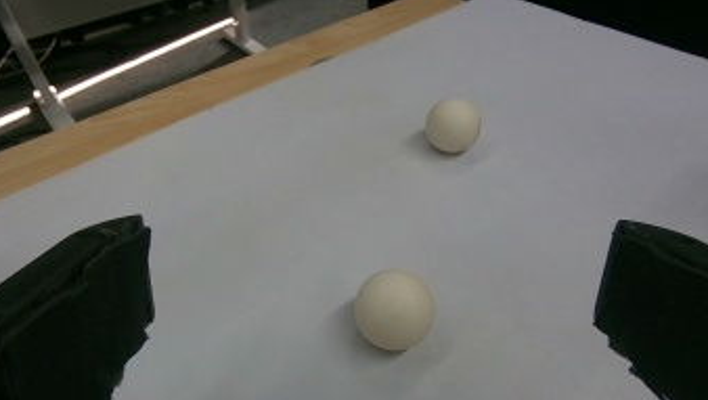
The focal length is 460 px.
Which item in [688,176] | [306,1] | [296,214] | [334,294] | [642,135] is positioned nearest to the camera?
[334,294]

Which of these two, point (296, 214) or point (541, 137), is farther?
point (541, 137)

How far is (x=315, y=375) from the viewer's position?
223 mm

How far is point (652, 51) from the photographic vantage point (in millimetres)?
471

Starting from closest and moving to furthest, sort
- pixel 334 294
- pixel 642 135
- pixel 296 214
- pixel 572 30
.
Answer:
pixel 334 294, pixel 296 214, pixel 642 135, pixel 572 30

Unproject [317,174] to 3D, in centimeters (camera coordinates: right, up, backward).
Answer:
(-2.7, 1.8, -33.4)

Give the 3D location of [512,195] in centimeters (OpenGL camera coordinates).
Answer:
(10.9, 0.3, -32.1)

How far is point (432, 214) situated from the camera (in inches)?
12.05

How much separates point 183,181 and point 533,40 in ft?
1.261

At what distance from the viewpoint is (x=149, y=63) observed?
5.796 feet

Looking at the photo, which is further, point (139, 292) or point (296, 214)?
point (296, 214)

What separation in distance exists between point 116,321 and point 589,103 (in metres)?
0.424

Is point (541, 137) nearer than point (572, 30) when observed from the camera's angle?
Yes

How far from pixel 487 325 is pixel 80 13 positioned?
5.498 ft

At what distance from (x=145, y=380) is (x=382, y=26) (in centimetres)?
48.4

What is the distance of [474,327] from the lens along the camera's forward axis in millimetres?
245

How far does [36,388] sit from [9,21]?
165.4 centimetres

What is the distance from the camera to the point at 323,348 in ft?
0.768

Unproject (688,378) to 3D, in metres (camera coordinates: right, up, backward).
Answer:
(0.051, -0.027, -0.070)

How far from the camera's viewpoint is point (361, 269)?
272mm

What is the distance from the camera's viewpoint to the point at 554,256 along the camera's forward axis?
28.2cm

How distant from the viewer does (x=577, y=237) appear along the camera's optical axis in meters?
0.293

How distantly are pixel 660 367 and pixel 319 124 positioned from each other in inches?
12.89
